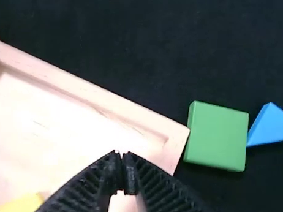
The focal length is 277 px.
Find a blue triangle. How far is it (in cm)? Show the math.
Position in the image: (273, 127)
Endpoints: (273, 103), (280, 141)
Apparent size = sqrt((280 - 273)^2 + (141 - 103)^2) = 39 px
Physical size ≈ 2.4 cm
Depth = focal length * physical size / apparent size = 277 * 2.4 / 39 = 17.0 cm
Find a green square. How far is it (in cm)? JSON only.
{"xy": [217, 135], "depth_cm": 16.2}
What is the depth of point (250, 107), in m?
0.181
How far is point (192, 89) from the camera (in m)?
0.176
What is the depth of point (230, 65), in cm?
18.5
